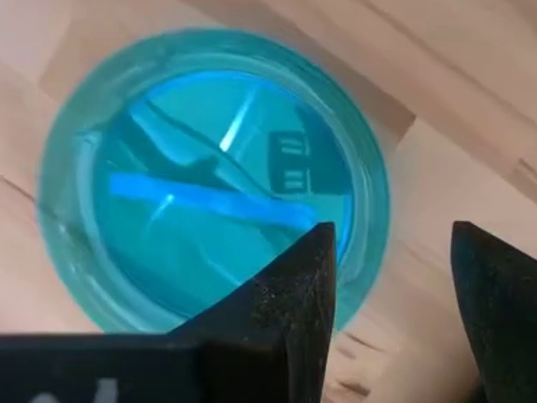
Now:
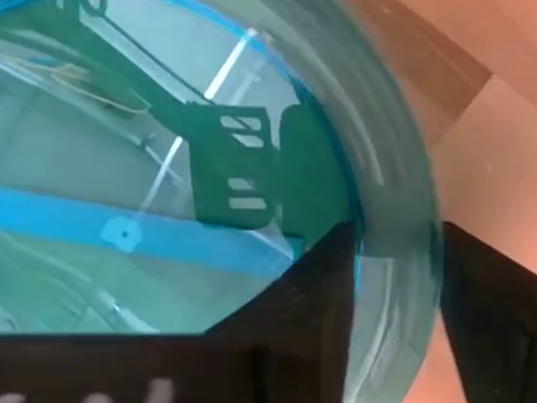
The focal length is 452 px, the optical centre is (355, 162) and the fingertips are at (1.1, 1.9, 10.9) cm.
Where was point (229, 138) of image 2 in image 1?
[282, 149]
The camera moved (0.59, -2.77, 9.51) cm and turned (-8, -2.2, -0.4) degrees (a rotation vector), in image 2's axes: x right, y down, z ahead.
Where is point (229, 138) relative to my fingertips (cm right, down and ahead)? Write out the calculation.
Match in image 1: (282, 149)
Lens distortion: small
Without the rotation = (282, 149) rotated by (8, 2.2, 0.4) degrees = (299, 85)
Shift in x = 299 - 229 = 70 px
Pixels from centre = 299 - 355 = -56 px
Depth = (focal length × move right - pixels from centre × move ahead) / shift = (452 × 0.59 - (-56) × 9.51) / 70 = (266.68 - (-532.56)) / 70 = 799.24 / 70 = 11.4 cm
Right of the camera = (x - centre x) × depth / focal length = (229 - 355) × 11.4 / 452 = -3.2 cm
Down from the camera = (y - centre y) × depth / focal length = (138 - 162) × 11.4 / 452 = -0.6 cm
Offset = (right, down, depth) - fingertips = (-3.2, -0.6, 11.4) - (1.1, 1.9, 10.9) = (-4.3, -2.5, 0.5) cm
Between the fingers? no
